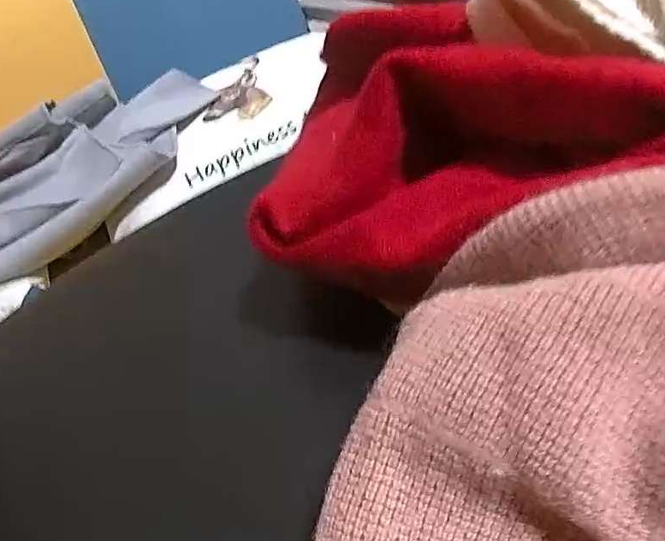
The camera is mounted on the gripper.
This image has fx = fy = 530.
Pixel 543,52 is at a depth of 0.223 m.
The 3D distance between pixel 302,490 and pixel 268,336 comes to 0.084 m.
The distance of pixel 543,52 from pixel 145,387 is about 0.250 m.
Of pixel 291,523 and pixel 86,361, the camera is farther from pixel 86,361.
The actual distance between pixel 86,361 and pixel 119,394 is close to 0.041 m.
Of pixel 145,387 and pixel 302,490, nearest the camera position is pixel 302,490.
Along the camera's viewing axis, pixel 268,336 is 0.244 m out.
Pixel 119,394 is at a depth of 0.238 m.
